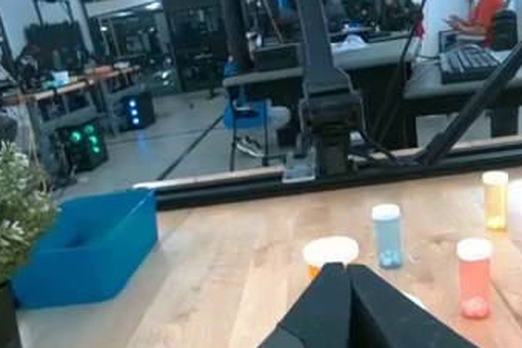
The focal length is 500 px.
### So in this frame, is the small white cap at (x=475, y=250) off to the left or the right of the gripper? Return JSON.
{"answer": "right"}

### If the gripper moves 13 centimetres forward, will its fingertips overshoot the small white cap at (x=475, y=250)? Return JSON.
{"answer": false}

